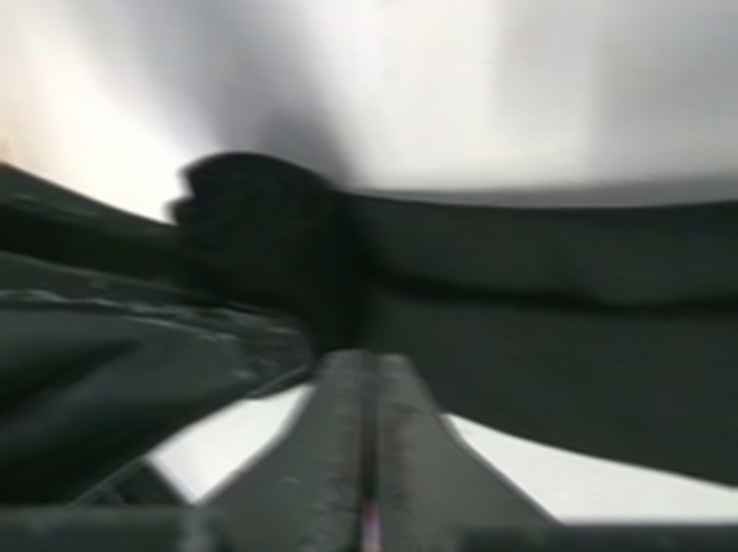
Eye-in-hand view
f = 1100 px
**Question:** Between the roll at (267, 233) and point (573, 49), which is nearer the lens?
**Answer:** point (573, 49)

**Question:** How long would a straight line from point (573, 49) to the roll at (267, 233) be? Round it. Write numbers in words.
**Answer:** eight centimetres

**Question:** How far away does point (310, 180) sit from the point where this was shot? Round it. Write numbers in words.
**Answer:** twenty-four centimetres

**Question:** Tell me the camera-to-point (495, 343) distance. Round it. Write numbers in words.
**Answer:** twenty-one centimetres

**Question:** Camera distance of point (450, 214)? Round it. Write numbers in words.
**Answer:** twenty centimetres

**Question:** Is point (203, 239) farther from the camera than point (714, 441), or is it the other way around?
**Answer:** point (203, 239)

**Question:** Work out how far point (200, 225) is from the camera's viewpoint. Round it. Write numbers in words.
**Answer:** twenty-two centimetres

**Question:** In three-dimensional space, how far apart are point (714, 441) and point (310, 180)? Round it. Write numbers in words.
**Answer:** ten centimetres

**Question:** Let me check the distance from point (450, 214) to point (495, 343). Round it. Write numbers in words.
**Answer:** three centimetres

